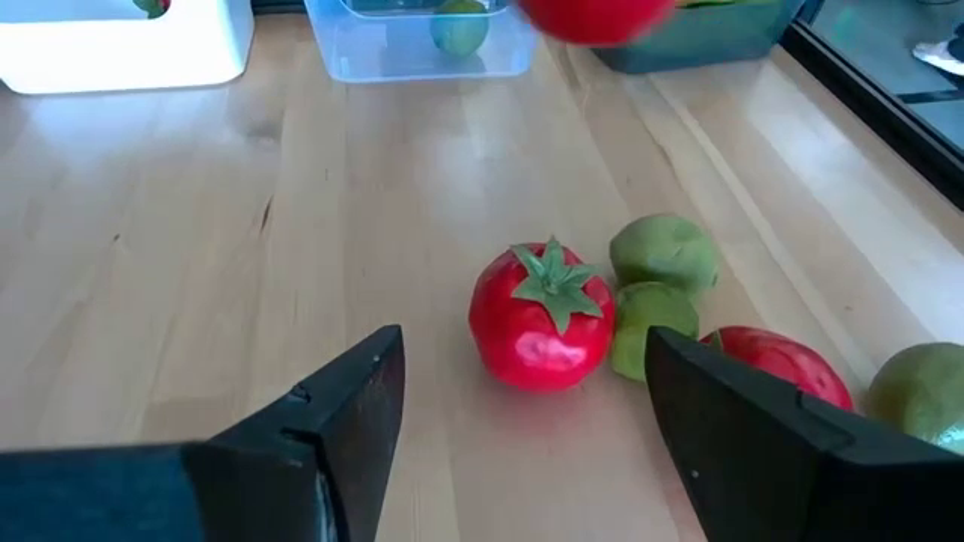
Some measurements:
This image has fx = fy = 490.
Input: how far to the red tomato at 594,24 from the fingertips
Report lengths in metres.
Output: 0.110
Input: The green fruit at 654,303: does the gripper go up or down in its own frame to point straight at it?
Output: down
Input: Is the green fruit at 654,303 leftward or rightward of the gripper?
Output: right
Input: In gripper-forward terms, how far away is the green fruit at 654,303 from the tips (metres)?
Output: 0.121
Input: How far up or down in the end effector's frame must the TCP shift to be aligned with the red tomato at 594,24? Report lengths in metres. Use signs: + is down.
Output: -0.074
